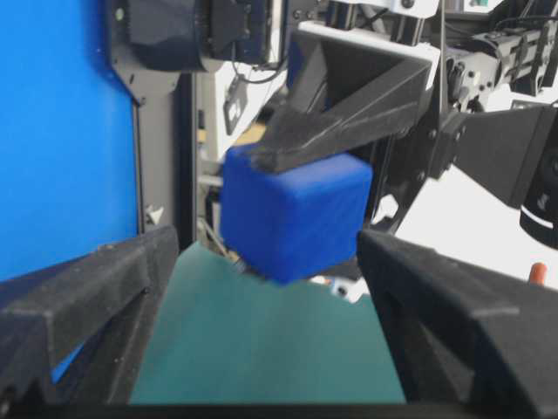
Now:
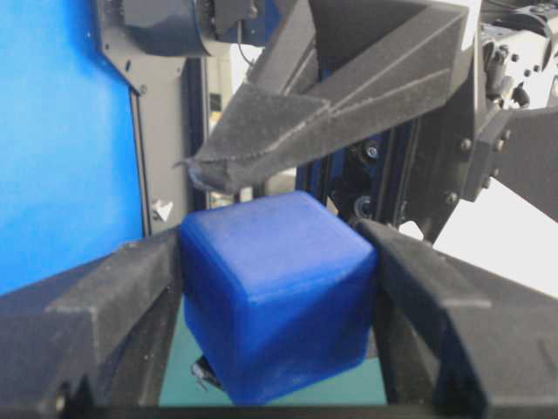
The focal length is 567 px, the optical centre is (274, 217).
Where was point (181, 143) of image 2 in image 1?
[172, 153]
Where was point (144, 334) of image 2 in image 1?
on the gripper
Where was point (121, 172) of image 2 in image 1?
[120, 176]
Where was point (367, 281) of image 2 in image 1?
moved
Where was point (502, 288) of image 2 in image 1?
on the gripper
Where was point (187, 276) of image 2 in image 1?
moved
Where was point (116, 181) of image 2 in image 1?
[116, 183]
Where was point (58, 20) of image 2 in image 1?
[75, 35]
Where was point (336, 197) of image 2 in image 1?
hidden
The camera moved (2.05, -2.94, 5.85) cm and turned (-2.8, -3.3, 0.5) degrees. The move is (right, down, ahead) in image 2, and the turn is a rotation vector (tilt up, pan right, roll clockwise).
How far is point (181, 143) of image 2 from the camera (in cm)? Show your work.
In image 1: (172, 153)
Lens distortion: small
Without the rotation = (172, 153) rotated by (2.8, 3.3, -0.5) degrees = (204, 126)
Disparity in x = 204 − 181 = 23 px
Pixels from centre = 204 − 274 = -70 px
Depth = (focal length × move right − pixels from centre × move ahead) ÷ disparity = (567 × 2.05 − (-70) × 5.85) ÷ 23 = (1162.35 − (-409.5)) ÷ 23 = 1571.85 ÷ 23 = 68.3 cm
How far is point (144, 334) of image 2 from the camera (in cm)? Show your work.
In image 1: it moves with the camera, so can't triangulate
Depth by eye ≈ 12.7 cm
